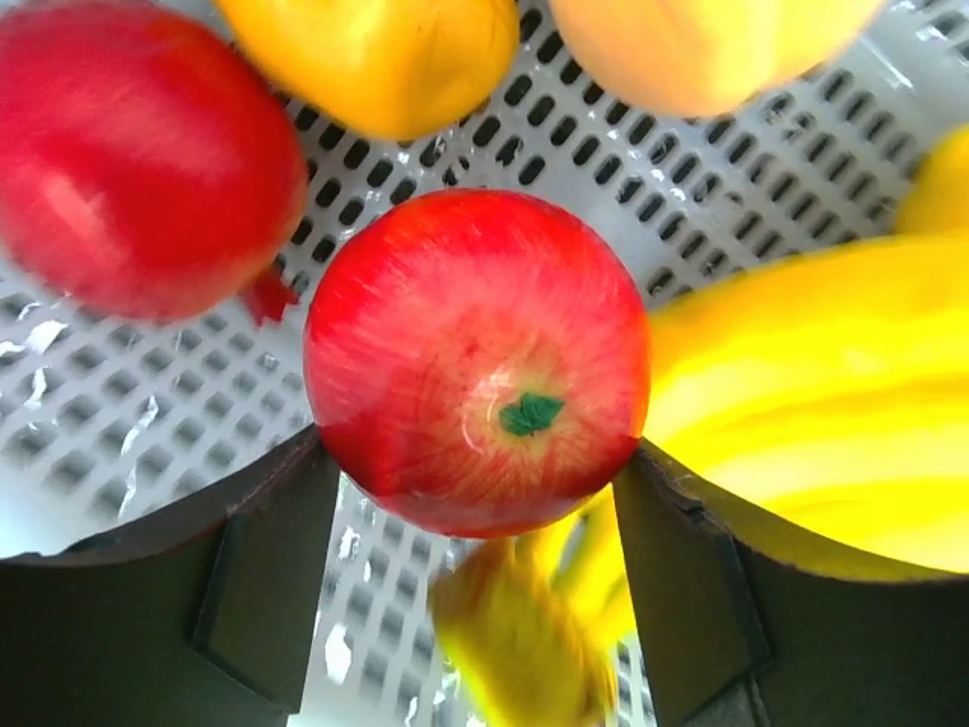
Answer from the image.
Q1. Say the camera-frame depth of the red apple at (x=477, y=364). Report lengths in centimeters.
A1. About 10.4 cm.

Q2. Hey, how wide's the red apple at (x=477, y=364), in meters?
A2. About 0.068 m.

